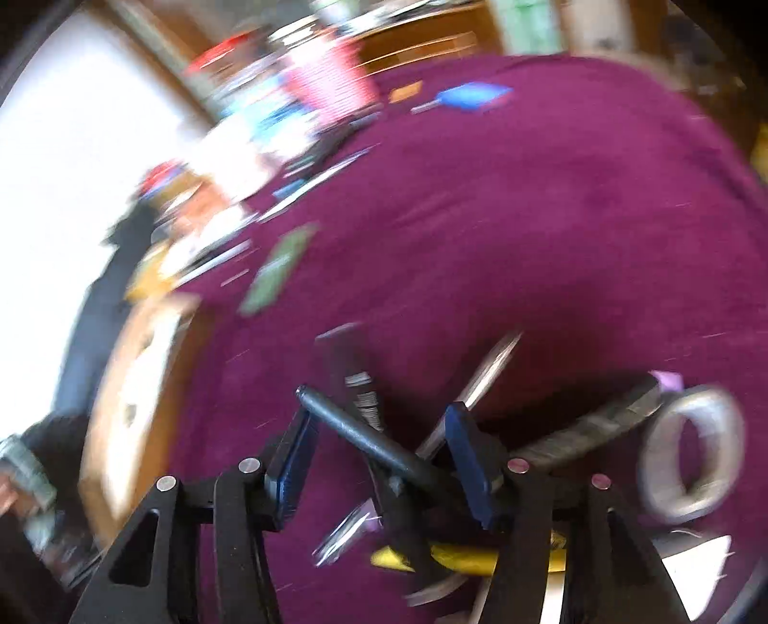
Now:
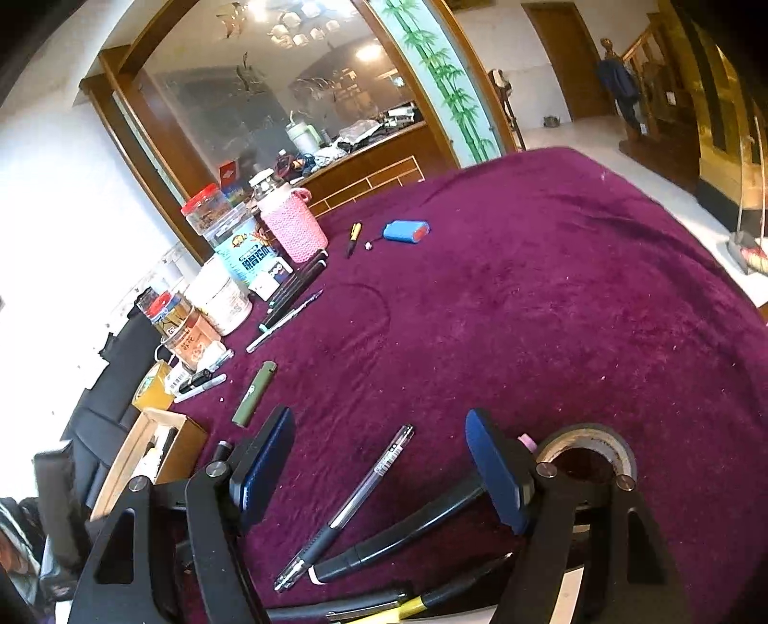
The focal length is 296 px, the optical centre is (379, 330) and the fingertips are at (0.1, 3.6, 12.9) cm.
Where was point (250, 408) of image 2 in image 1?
[279, 285]
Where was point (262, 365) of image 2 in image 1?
[292, 232]
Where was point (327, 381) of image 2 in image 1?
[381, 258]
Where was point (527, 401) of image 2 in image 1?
[645, 335]
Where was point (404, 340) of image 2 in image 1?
[482, 220]
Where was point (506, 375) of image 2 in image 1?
[620, 295]
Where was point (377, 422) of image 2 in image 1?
[455, 322]
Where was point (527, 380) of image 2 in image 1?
[644, 309]
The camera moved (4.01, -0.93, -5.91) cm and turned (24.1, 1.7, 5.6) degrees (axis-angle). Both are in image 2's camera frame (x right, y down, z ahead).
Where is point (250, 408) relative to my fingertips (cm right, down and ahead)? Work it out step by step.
In image 1: (279, 285)
Lens distortion: too large to triangulate
Estimated depth ≈ 27.4 cm
Right of the camera ≈ -13.2 cm
Down from the camera ≈ 7.9 cm
Offset = (right, down, depth) - fingertips = (-13.2, 7.9, 27.4) - (0.1, 3.6, 12.9) = (-13.3, 4.3, 14.5) cm
Between the fingers? no
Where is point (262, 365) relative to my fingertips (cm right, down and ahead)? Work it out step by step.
In image 1: (292, 232)
Lens distortion: too large to triangulate
Estimated depth ≈ 31.1 cm
Right of the camera ≈ -13.1 cm
Down from the camera ≈ 3.9 cm
Offset = (right, down, depth) - fingertips = (-13.1, 3.9, 31.1) - (0.1, 3.6, 12.9) = (-13.2, 0.3, 18.2) cm
Between the fingers? no
